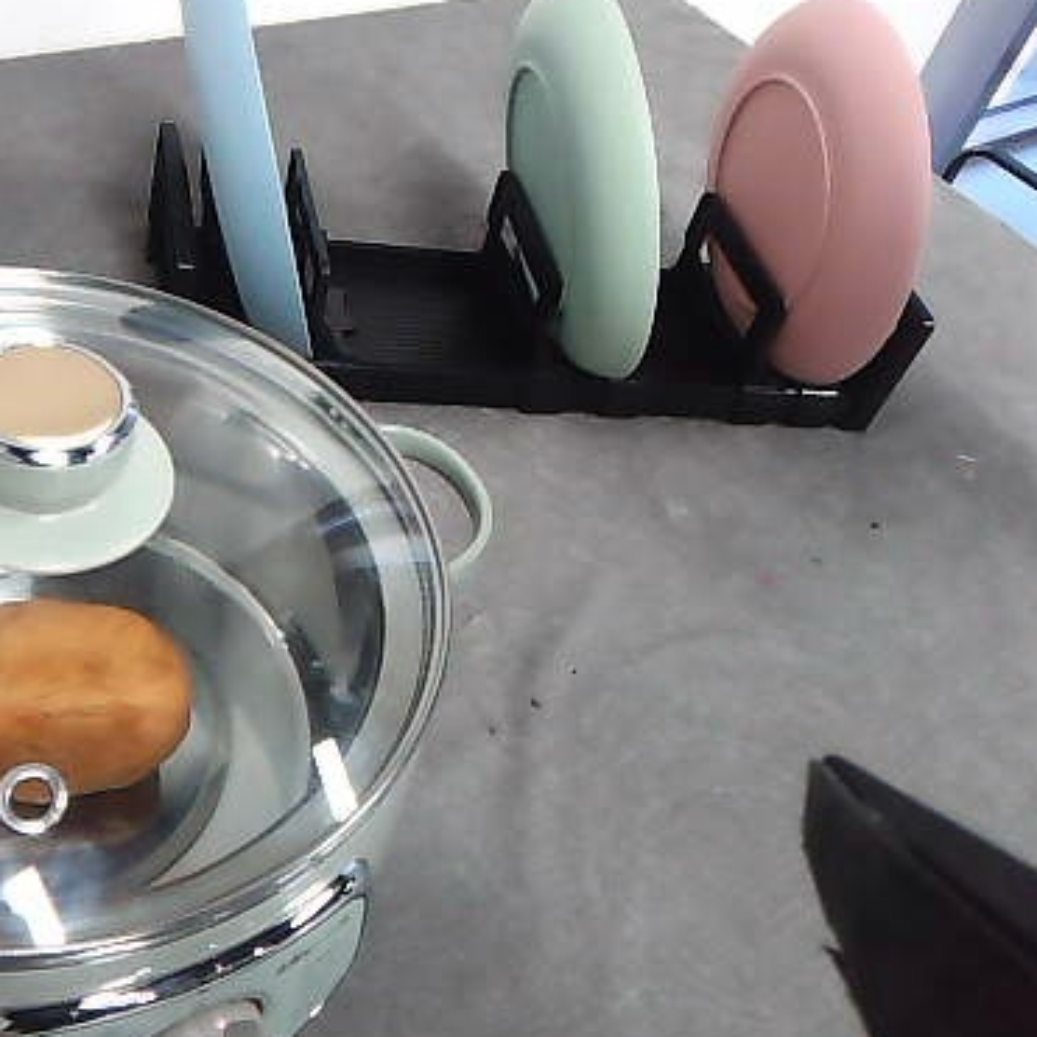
Work out how far the pink plate at (820, 143) is from the camera's viewpoint. In centimetres, please.
~61.7 centimeters

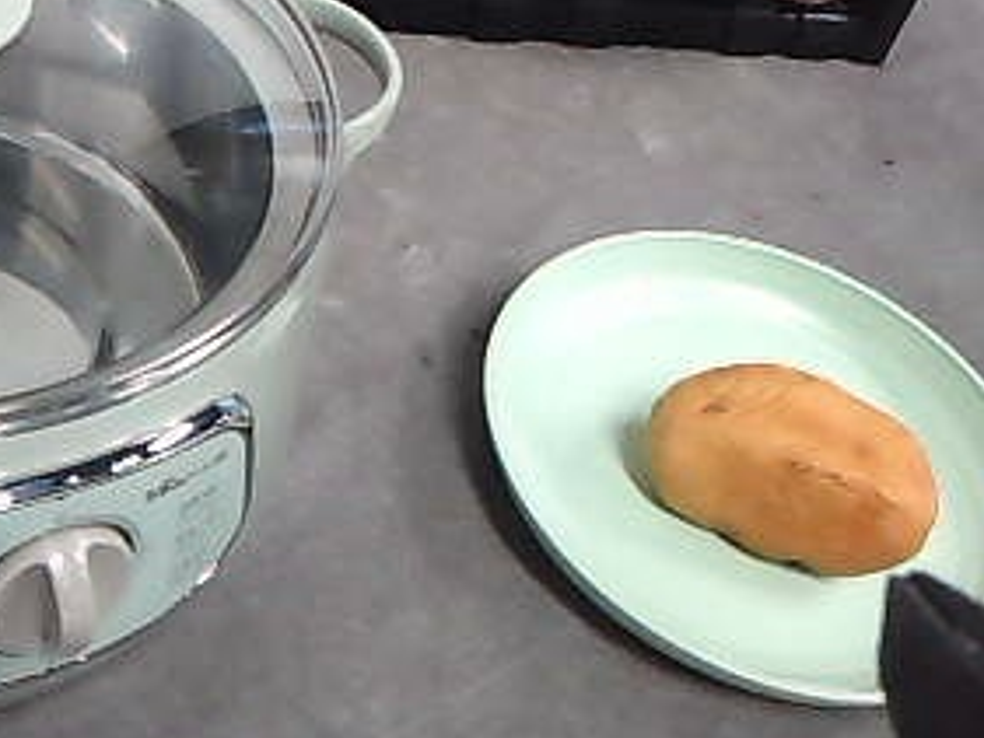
Work out how far the potato is from the camera's viewpoint. In centimetres, please.
~51.1 centimeters

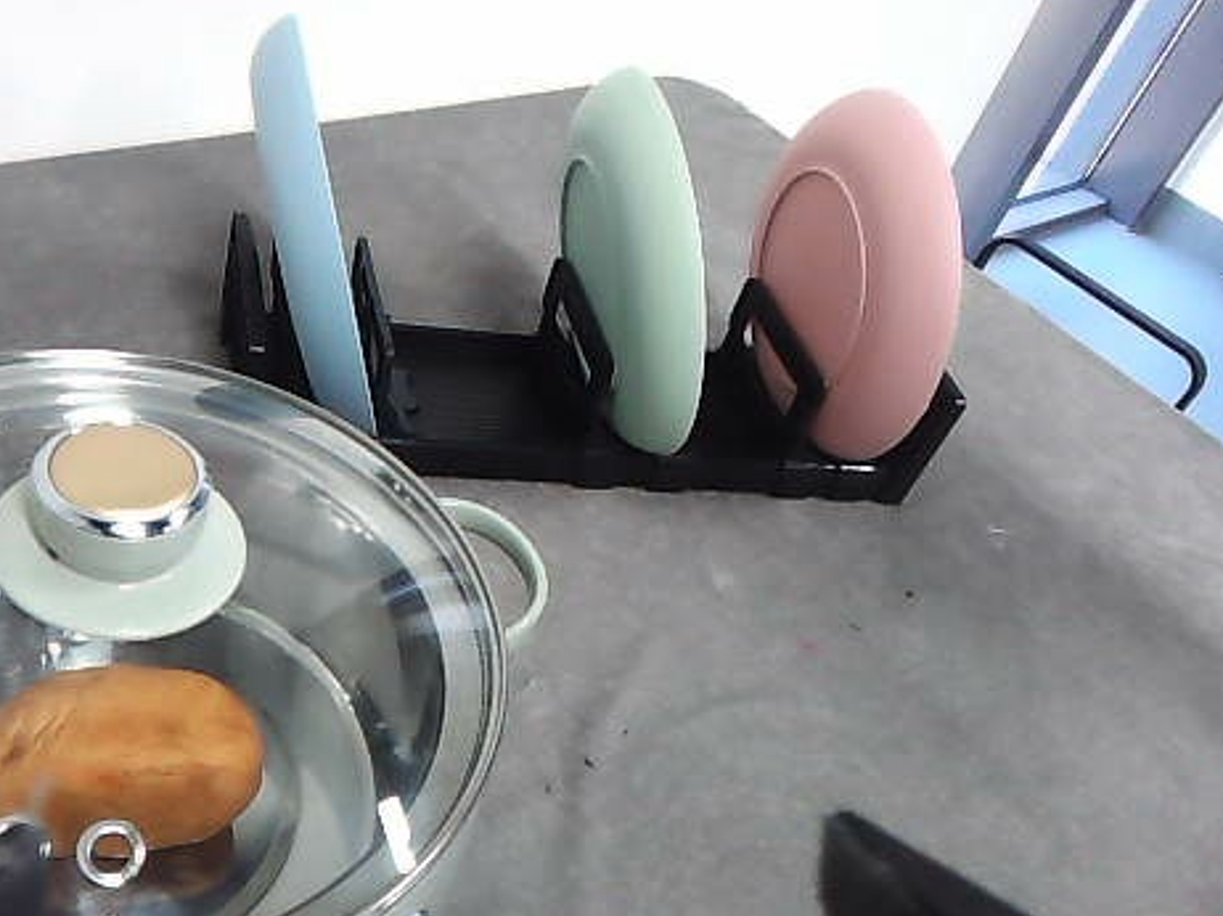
Work out how far the pale green plate at (631, 207) is from the camera's viewpoint. In centimetres, please.
~56.8 centimeters

